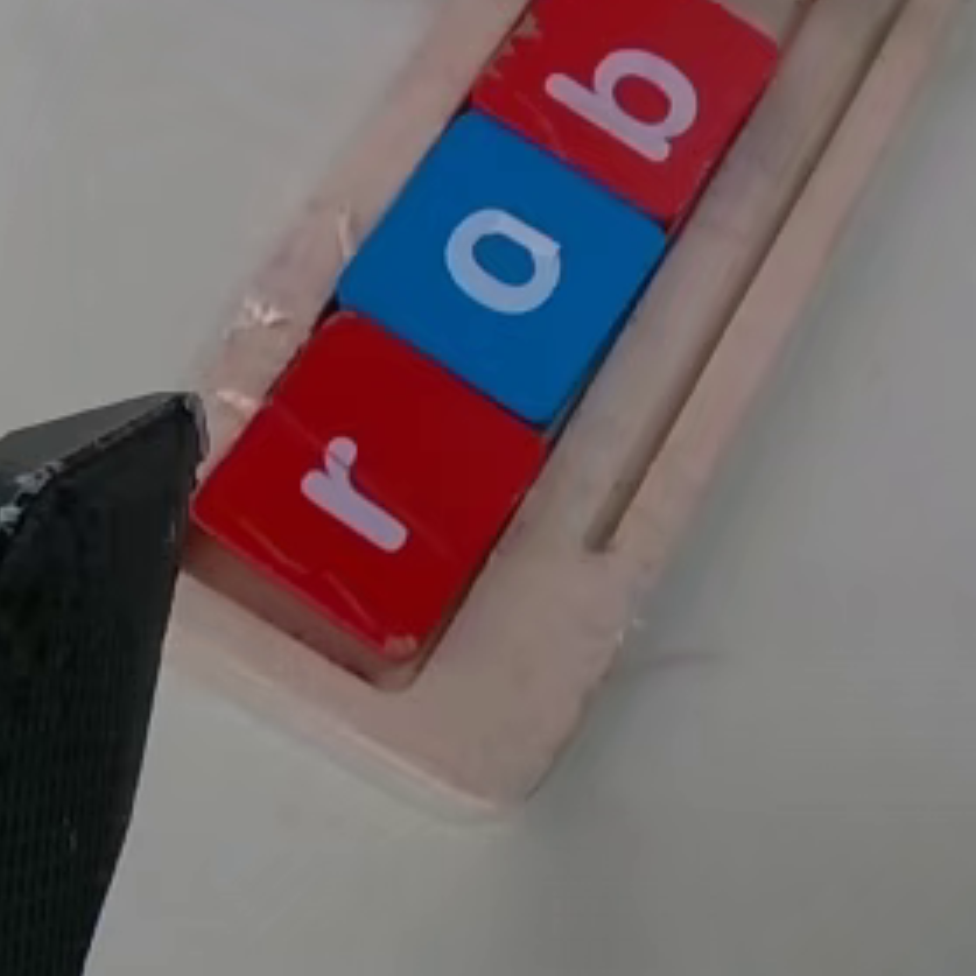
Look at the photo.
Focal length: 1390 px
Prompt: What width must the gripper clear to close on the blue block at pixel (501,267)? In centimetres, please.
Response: I'd estimate 3.1 centimetres.

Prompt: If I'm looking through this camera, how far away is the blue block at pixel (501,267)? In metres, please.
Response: It's roughly 0.169 metres from the lens.

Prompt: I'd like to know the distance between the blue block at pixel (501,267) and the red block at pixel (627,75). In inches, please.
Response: I'd say 1.2 inches.

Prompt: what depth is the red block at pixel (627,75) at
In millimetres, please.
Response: About 178 millimetres from the camera.

